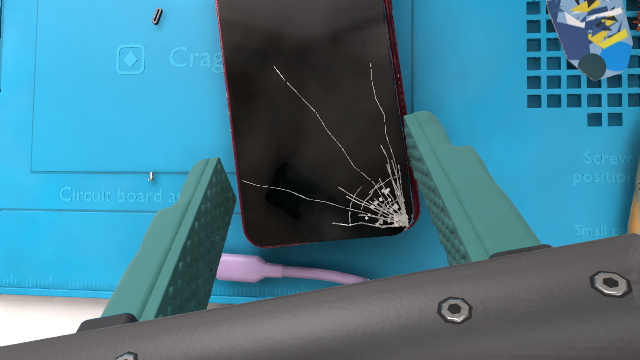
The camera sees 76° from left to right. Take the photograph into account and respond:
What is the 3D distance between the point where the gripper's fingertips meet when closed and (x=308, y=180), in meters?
0.012

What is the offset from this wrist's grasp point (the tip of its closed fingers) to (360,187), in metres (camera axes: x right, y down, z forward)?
(0.017, 0.010, -0.001)

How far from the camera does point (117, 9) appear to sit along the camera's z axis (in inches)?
7.71

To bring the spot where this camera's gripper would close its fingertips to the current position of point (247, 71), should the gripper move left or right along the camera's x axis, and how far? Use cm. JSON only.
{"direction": "left", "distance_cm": 2.9}

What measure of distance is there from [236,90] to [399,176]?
0.081m

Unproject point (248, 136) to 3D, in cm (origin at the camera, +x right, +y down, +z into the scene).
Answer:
(-3.0, -1.8, 17.4)

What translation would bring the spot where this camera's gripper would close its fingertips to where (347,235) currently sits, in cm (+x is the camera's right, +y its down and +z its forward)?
(1.2, 2.8, 0.2)

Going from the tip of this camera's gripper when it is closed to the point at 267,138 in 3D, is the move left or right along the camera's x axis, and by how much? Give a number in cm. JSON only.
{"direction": "left", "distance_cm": 2.0}

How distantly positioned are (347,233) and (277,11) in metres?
0.094

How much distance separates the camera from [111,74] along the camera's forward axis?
195mm

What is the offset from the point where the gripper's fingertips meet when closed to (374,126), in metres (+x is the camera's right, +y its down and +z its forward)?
(0.021, -0.012, -0.004)

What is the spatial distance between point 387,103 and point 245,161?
66 millimetres

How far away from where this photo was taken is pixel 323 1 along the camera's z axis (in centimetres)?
15.8

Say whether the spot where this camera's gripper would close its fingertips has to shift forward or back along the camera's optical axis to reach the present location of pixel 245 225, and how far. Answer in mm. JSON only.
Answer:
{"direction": "forward", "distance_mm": 23}

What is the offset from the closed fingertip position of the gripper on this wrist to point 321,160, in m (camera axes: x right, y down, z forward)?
(0.002, 0.000, 0.006)

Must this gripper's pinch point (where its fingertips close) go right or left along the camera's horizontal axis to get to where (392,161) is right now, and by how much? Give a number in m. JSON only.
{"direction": "right", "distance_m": 0.027}

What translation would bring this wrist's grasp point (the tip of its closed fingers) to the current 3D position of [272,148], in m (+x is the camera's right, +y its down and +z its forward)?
(-0.018, -0.005, 0.016)

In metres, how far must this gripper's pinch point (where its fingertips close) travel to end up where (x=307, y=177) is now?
0.012

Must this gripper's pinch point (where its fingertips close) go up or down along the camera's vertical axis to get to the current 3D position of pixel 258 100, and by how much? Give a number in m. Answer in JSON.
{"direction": "up", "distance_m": 0.026}

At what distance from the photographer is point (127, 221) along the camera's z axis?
0.627 ft
